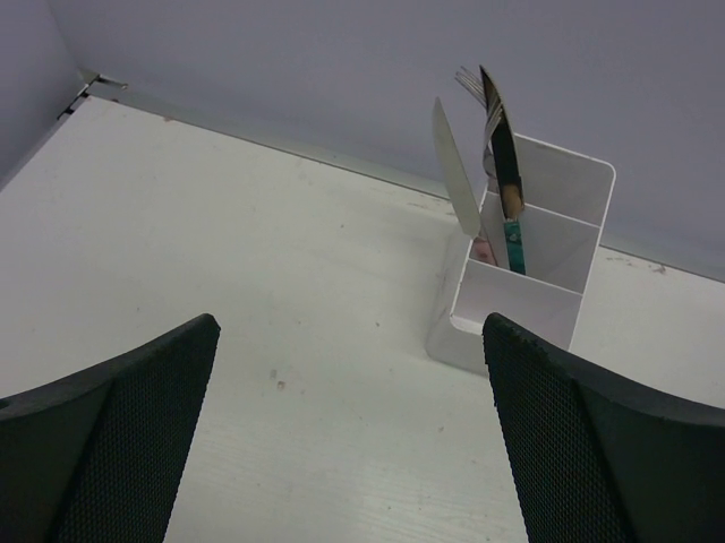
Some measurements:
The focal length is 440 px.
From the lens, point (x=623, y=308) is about 44.4 cm away.
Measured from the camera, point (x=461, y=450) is 35.0 cm away.
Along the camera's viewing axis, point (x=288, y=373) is 36.1 cm out.
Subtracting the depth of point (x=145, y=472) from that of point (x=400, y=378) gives 26.7 cm.
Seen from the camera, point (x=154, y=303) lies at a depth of 37.3 cm.
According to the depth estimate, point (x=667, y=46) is 34.4 cm from the camera.
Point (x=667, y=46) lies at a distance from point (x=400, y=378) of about 34.0 cm.
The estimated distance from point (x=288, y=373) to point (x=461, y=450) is 15.2 cm.
